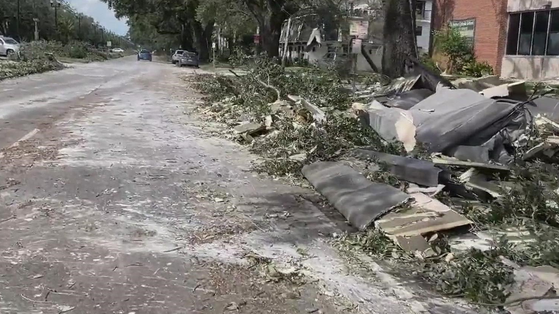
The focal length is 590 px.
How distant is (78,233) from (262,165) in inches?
141

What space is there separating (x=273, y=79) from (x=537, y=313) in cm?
1147

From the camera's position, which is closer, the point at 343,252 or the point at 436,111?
the point at 343,252

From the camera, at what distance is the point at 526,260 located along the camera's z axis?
15.4ft

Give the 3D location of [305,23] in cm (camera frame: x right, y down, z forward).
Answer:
(227, -1167, 5137)

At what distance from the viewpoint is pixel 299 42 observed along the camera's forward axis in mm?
66080

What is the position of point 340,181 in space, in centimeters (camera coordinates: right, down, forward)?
(73, 29, 702)

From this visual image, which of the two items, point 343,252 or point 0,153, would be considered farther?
point 0,153

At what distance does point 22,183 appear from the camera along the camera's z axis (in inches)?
275

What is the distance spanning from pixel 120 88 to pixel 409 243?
737 inches

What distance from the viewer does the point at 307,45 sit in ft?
201

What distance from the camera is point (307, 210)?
251 inches

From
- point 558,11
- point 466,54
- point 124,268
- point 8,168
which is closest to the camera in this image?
point 124,268

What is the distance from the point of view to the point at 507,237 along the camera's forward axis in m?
5.23

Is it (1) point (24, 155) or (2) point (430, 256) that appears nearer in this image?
(2) point (430, 256)

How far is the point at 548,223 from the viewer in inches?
214

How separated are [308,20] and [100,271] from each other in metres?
43.8

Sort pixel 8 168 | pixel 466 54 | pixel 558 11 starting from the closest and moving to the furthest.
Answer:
pixel 8 168 < pixel 558 11 < pixel 466 54

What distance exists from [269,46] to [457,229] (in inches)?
1045

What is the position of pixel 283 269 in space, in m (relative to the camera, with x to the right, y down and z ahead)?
(0.04, 0.87, 4.64)

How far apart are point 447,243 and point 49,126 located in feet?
29.5

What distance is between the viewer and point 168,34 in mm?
73161

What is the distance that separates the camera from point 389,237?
5.22 m
